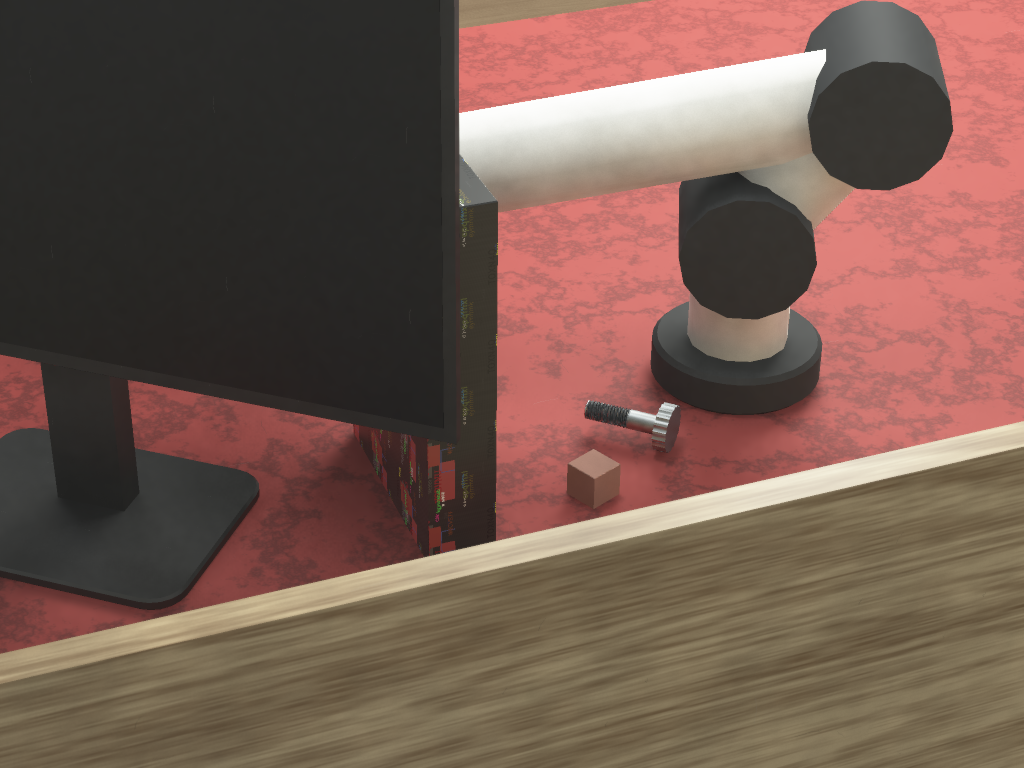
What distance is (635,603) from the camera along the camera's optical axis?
1.024m

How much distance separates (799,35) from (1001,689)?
1.311 meters

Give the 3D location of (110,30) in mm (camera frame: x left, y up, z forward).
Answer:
(254, 224, 1339)

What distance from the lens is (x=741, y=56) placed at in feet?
7.540

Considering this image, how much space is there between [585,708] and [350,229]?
429 millimetres

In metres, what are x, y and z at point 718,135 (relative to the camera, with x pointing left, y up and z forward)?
(-0.155, 0.187, 1.588)

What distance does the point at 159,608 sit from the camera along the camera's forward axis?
1484 millimetres

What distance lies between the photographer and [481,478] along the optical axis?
4.941 ft

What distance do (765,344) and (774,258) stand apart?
0.312 ft

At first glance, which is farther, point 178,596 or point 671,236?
point 671,236

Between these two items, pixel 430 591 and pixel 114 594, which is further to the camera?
pixel 114 594

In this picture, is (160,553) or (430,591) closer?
(430,591)

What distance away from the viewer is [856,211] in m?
1.999

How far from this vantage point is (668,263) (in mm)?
1911

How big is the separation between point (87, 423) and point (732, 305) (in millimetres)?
505

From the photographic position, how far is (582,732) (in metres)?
1.056

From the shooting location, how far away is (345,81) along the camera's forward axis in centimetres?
130.3

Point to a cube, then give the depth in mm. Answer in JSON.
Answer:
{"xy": [593, 478], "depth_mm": 1578}
